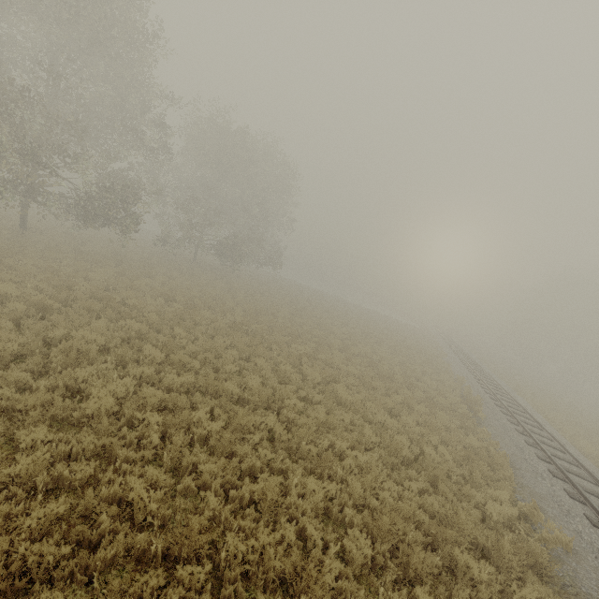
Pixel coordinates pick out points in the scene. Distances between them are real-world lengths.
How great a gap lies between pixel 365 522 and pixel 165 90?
82.4 ft

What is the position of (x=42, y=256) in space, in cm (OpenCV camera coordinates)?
(-1378, -228, 1606)

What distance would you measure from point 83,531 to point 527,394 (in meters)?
31.9

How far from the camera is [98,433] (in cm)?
616

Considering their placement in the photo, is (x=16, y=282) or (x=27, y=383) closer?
(x=27, y=383)

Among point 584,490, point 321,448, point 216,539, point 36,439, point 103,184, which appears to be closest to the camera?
point 216,539

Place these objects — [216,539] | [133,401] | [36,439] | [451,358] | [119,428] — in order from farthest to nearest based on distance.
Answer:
[451,358]
[133,401]
[119,428]
[36,439]
[216,539]

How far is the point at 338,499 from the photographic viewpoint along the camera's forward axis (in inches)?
265

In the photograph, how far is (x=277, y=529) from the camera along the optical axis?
5566 mm

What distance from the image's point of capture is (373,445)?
30.5ft

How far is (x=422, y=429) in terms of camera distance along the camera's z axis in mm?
11312

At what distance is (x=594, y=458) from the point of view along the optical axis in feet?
49.8

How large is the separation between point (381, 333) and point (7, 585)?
30.4 m

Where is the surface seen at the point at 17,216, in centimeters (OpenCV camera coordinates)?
(-2196, -645, 2331)

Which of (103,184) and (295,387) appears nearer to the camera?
(295,387)

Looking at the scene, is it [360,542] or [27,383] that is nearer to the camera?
[360,542]

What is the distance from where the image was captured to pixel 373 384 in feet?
46.5

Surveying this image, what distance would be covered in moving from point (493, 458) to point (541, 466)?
178 cm

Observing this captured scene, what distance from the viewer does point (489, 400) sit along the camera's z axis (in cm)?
1847

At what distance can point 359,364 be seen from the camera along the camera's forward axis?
55.6 ft

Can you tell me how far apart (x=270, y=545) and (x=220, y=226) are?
29.1 m

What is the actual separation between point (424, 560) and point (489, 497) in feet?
13.5
